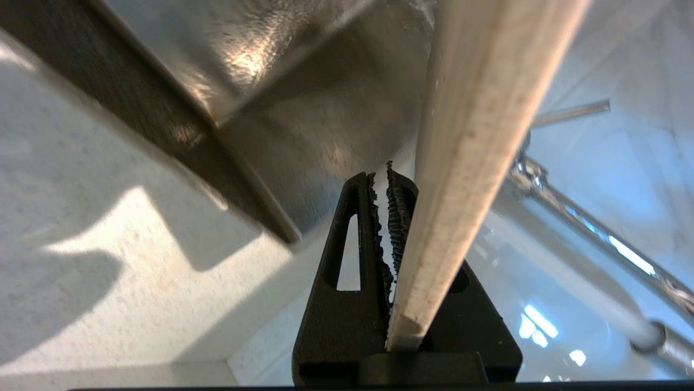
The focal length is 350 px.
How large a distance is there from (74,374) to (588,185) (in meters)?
0.59

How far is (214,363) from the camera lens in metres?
0.41

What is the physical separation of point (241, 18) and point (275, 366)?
413mm

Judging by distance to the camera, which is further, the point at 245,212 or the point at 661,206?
the point at 661,206

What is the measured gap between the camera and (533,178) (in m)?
0.40

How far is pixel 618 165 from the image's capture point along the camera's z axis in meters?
0.48

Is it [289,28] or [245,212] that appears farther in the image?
[289,28]

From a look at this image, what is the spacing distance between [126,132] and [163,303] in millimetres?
160

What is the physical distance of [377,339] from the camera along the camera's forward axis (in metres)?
0.07

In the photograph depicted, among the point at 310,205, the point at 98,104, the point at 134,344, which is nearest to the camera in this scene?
the point at 98,104

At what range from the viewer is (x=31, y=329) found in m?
0.20

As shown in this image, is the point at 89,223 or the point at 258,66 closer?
the point at 89,223

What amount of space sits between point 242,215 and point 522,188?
32.4 centimetres

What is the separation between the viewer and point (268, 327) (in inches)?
17.67

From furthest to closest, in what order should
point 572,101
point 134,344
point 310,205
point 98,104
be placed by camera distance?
point 572,101 > point 310,205 > point 134,344 > point 98,104

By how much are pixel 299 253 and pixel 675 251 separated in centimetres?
46.7

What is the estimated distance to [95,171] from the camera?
165mm

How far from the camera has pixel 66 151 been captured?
15.1cm

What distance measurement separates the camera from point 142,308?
0.26 meters

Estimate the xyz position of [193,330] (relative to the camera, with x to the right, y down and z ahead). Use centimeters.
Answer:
(-14.8, 12.6, 33.4)

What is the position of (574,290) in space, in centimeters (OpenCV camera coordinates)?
(27.9, 11.2, 42.6)

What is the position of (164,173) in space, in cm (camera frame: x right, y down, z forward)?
(-10.1, -1.4, 19.2)

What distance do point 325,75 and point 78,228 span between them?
34.9 cm
